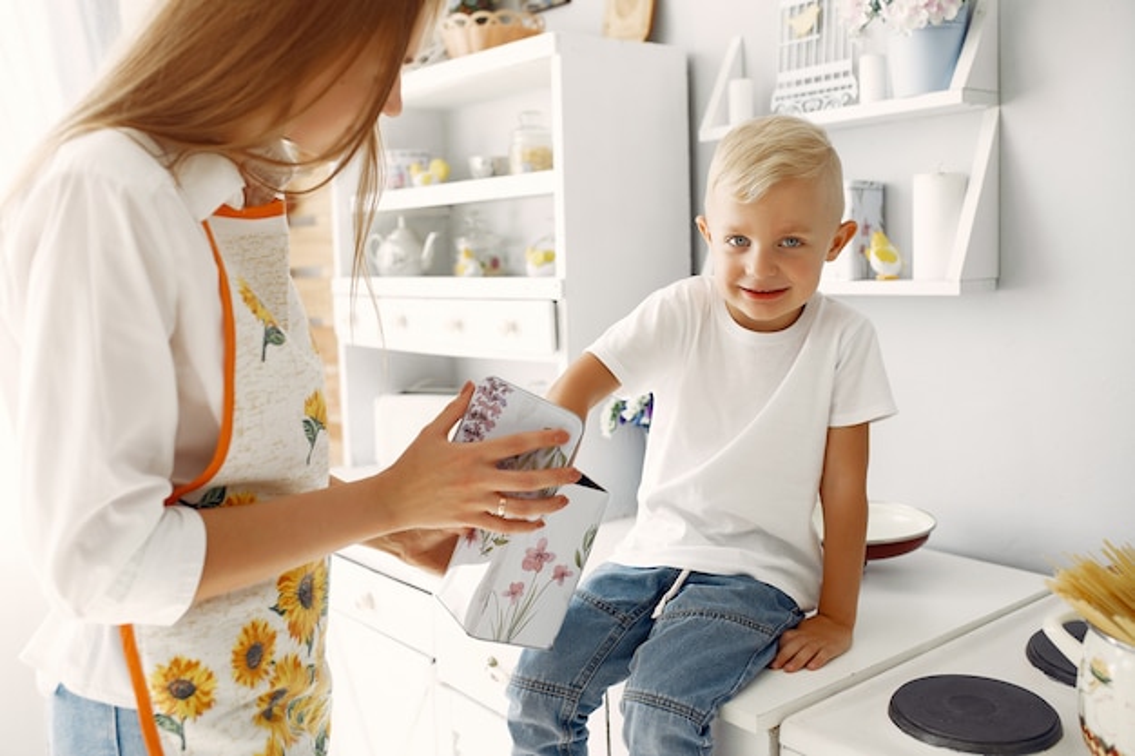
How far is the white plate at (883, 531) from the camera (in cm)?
161.4
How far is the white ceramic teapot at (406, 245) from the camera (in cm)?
247.1
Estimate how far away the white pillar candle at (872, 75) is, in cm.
165.8
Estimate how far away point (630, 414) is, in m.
1.915
